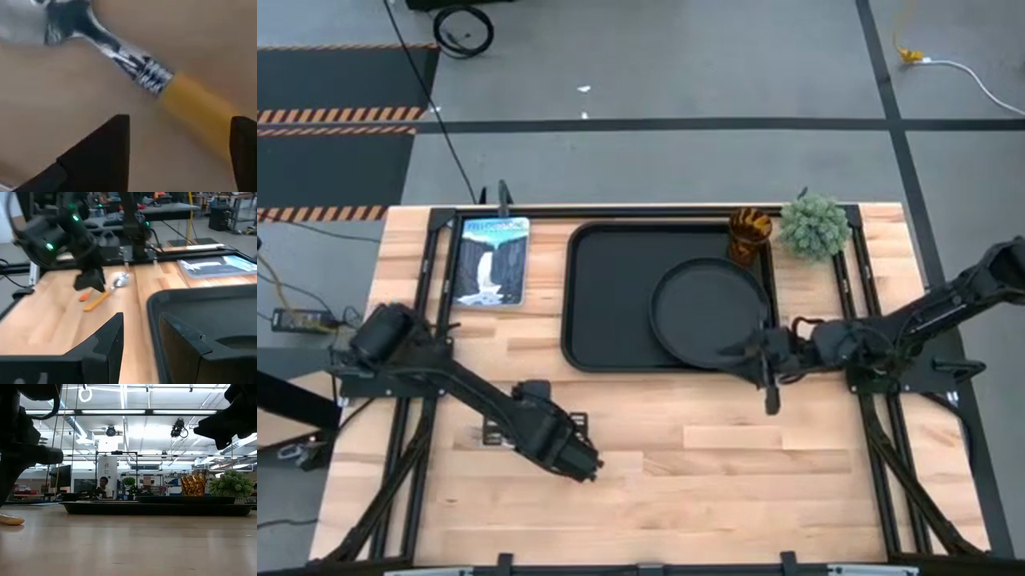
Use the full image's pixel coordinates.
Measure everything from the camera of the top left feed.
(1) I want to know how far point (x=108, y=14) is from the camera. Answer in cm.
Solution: 12.5
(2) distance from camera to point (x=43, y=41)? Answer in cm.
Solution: 13.1
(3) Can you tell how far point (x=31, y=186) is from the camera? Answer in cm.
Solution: 6.6
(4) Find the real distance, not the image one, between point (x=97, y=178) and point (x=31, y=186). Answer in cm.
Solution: 1.1
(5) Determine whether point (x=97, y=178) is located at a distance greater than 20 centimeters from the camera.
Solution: nope
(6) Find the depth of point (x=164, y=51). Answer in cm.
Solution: 12.2
